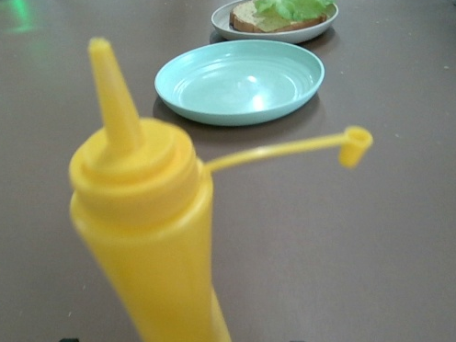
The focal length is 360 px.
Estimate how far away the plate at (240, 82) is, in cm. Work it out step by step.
True size ≈ 19.5 cm
Edges: (157, 92), (324, 73)
Size in pixels = √((324 − 157)² + (92 − 73)²) = 168 px
Depth = focal length × true size / size in pixels = 360 × 19.5 / 168 = 41.8 cm
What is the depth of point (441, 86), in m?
0.404
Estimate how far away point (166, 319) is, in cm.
12.9
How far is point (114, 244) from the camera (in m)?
0.099
